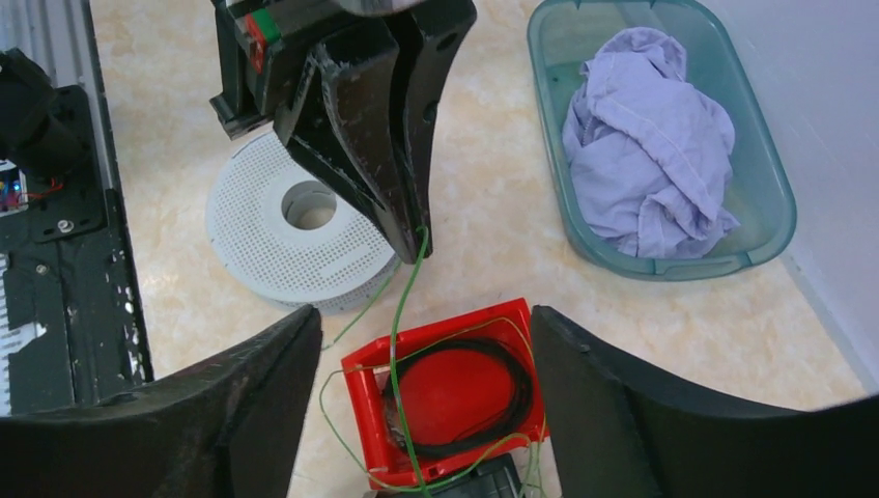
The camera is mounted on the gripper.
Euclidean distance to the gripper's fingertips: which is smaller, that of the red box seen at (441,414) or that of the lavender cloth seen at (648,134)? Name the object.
red box

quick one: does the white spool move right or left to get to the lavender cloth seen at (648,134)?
right

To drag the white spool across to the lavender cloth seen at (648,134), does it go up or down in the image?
up

